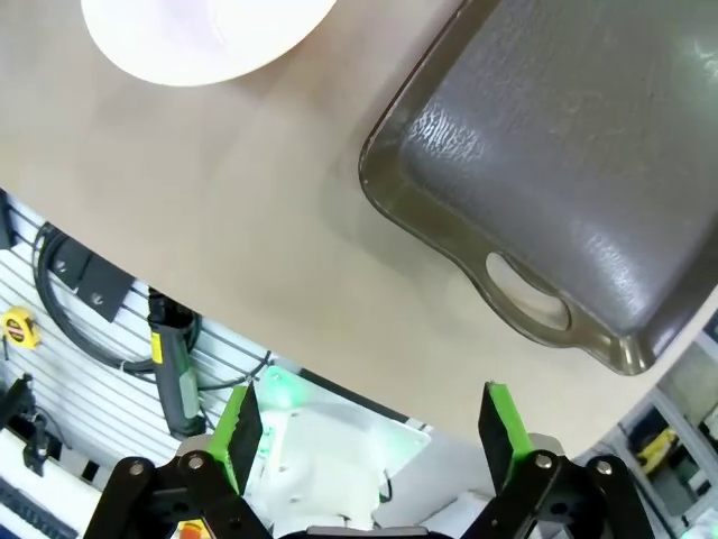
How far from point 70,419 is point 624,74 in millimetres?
796

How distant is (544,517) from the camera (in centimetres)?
8.3

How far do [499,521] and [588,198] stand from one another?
228 mm

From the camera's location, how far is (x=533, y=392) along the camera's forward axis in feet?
1.010

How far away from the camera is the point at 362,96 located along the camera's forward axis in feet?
0.694

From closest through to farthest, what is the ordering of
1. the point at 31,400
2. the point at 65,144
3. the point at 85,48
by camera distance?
the point at 85,48 < the point at 65,144 < the point at 31,400

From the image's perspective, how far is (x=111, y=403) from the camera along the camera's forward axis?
0.492 meters

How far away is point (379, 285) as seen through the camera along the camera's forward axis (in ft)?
0.862

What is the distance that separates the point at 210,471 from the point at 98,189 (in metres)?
0.225

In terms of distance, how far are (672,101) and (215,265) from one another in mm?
333

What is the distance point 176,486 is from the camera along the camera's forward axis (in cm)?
8.6

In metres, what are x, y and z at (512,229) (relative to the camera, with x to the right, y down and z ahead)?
(0.096, -0.030, 0.244)

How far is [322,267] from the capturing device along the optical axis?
0.257 m

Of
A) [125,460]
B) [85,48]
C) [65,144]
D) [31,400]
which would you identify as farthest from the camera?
[31,400]

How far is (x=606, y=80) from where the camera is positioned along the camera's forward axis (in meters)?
0.200

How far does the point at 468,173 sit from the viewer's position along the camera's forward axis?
0.230 meters

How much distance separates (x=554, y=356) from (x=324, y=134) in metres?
0.237

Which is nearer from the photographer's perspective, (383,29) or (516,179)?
(383,29)

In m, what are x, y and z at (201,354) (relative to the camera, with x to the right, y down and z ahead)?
(-0.194, 0.094, 0.466)

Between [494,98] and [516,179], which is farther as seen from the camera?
[516,179]

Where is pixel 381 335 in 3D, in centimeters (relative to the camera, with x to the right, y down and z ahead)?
(1.5, 4.0, 27.9)

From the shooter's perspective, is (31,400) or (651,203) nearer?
(651,203)

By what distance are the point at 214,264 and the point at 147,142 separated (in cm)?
9.1
